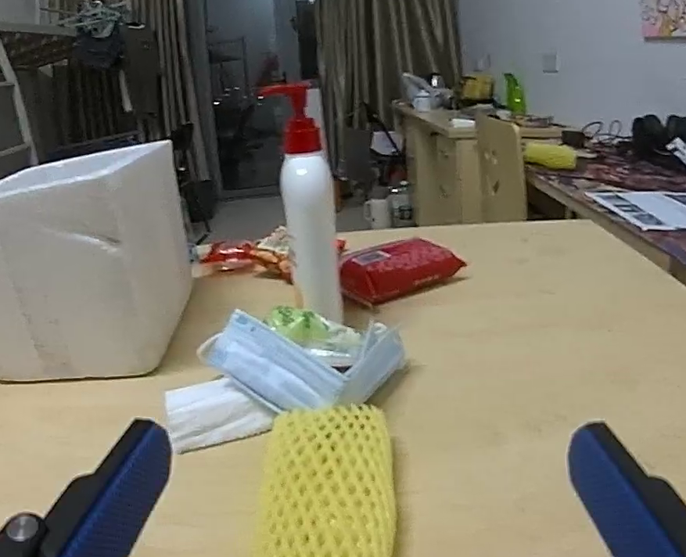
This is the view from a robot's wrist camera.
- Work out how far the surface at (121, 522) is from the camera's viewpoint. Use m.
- About 0.080 meters.
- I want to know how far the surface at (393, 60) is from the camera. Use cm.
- About 335.1 centimeters.
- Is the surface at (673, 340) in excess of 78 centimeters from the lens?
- No.
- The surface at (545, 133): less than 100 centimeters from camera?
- No.
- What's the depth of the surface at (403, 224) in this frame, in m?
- About 2.894 meters.
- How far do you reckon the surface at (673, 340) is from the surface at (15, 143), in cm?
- About 386.0 centimeters.
